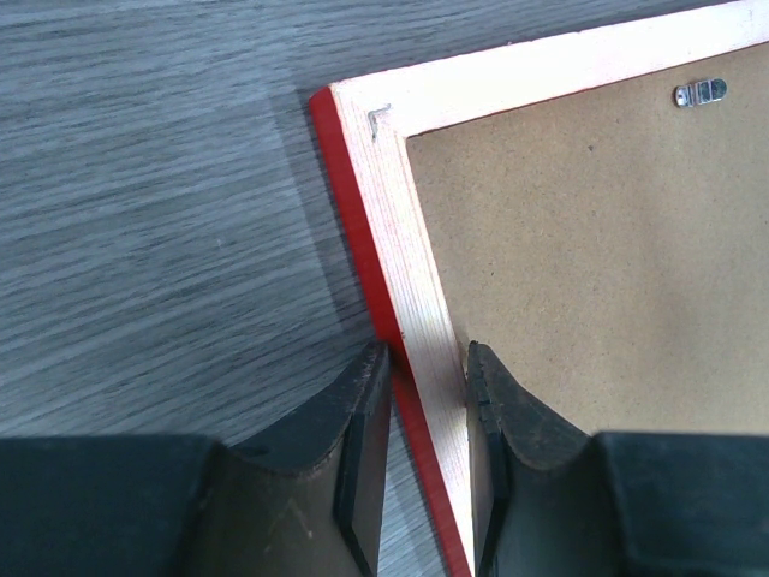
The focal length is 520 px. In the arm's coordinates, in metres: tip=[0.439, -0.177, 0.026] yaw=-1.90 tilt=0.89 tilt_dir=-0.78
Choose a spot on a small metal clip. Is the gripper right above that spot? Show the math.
Small metal clip: pixel (701, 93)
Spot straight below the gripper: (424, 354)
Offset right in the picture ≈ 0.108 m
Offset up in the picture ≈ 0.086 m
Picture right, in the arm's axes = (cos(yaw), sin(yaw)) = (cos(-1.90), sin(-1.90)) = (-0.323, -0.946)
Picture up, in the arm's axes = (-sin(yaw), cos(yaw)) = (0.946, -0.323)
Move = offset right · picture right + offset up · picture up = 0.108 · (-0.323, -0.946) + 0.086 · (0.946, -0.323) = (0.046, -0.130) m
New position = tip + move = (0.439, -0.177) + (0.046, -0.130) = (0.485, -0.307) m
Length of the move = √(0.046² + (-0.130)²) = 0.138 m
Lined up (within 0.02 m)? 0.138 ≥ 0.02, so no
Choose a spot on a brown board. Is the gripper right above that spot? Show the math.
Brown board: pixel (690, 253)
Spot straight below the gripper: (424, 354)
Offset right in the picture ≈ 0.112 m
Offset up in the picture ≈ 0.028 m
Picture right, in the arm's axes = (cos(yaw), sin(yaw)) = (cos(-1.90), sin(-1.90)) = (-0.323, -0.946)
Picture up, in the arm's axes = (-sin(yaw), cos(yaw)) = (0.946, -0.323)
Move = offset right · picture right + offset up · picture up = 0.112 · (-0.323, -0.946) + 0.028 · (0.946, -0.323) = (-0.010, -0.115) m
New position = tip + move = (0.439, -0.177) + (-0.010, -0.115) = (0.429, -0.292) m
Length of the move = √((-0.010)² + (-0.115)²) = 0.115 m
Lined up (within 0.02 m)? 0.115 ≥ 0.02, so no
